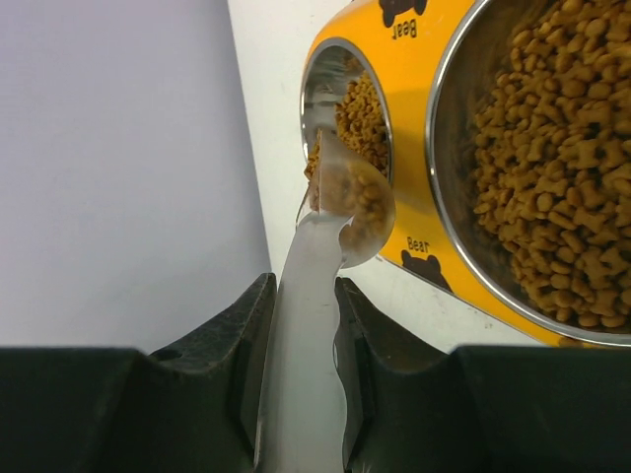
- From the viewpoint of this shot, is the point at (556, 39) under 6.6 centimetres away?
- no
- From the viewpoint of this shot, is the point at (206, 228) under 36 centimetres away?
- no
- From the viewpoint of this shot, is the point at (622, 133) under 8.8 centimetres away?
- no
